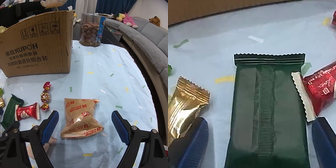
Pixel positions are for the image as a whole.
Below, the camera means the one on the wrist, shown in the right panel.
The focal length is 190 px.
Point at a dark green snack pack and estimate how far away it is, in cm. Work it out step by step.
Position in the image: (268, 118)
Opposite edges: (230, 120), (307, 120)
Apparent size = 307 − 230 = 77 px
True size ≈ 4.8 cm
Depth = focal length × true size ÷ apparent size = 190 × 4.8 ÷ 77 = 11.8 cm
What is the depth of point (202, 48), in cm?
16.2
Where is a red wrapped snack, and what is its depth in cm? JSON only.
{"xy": [332, 84], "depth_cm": 12.0}
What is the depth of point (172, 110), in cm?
11.8
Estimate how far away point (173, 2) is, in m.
0.157
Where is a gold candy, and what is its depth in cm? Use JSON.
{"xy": [181, 115], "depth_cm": 11.7}
